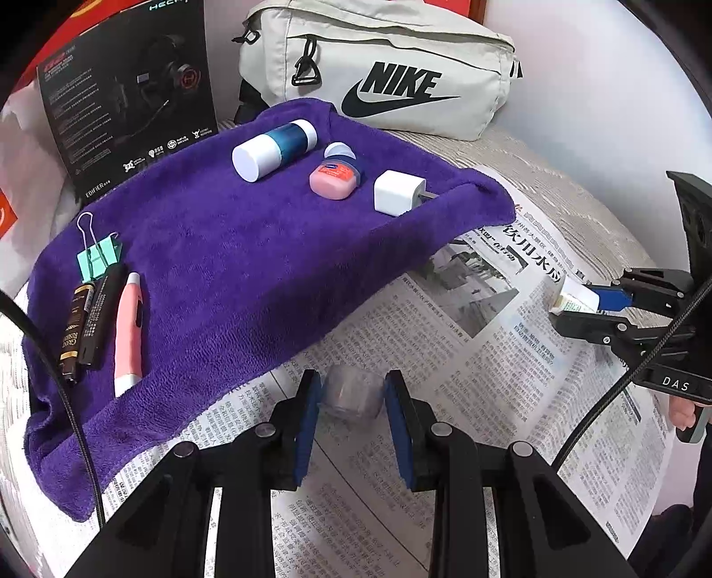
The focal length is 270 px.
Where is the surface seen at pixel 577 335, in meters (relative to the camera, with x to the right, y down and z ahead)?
(0.149, 0.018, 0.134)

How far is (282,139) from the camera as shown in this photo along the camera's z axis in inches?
7.64

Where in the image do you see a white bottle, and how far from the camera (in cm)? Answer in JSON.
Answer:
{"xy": [571, 299], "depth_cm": 13.4}

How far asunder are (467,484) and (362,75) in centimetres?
34.3

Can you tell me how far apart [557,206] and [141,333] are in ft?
1.355

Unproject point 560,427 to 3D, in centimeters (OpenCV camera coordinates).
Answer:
(11.9, 6.8, 11.1)

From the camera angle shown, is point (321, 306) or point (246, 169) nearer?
point (321, 306)

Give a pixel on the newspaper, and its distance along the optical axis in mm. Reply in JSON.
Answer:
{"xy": [467, 369], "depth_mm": 135}

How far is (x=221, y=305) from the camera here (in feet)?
0.465

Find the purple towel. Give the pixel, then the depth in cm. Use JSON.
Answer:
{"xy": [232, 267], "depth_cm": 15.6}

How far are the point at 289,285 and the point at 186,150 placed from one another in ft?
0.666

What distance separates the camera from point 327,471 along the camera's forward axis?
0.105m

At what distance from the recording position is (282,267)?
158 mm

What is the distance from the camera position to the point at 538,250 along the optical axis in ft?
0.615

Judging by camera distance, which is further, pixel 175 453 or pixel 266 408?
pixel 266 408

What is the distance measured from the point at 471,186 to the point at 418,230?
0.216 feet

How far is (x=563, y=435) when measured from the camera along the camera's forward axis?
0.354ft

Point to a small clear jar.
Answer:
(352,395)

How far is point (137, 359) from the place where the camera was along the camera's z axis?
112 mm

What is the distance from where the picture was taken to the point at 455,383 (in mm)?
130
